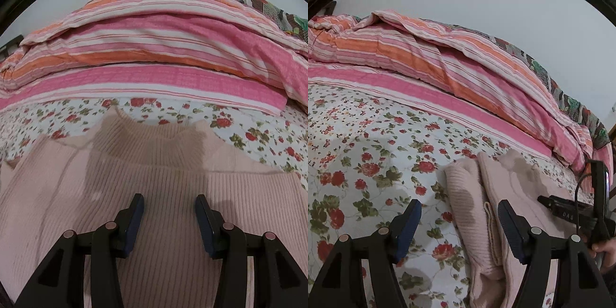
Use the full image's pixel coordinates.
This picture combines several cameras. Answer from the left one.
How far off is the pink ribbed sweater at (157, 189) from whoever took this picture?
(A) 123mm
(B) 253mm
A
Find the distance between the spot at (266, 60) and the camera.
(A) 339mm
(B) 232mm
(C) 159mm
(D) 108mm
C
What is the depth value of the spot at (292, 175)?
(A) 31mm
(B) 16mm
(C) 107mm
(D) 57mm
C
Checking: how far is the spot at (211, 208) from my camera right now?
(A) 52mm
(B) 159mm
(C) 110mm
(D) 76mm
C
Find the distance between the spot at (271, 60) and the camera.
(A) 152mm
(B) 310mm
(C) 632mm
A
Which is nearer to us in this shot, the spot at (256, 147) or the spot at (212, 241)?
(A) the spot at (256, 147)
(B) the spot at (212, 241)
B
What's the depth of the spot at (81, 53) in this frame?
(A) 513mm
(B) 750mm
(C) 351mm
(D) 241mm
D
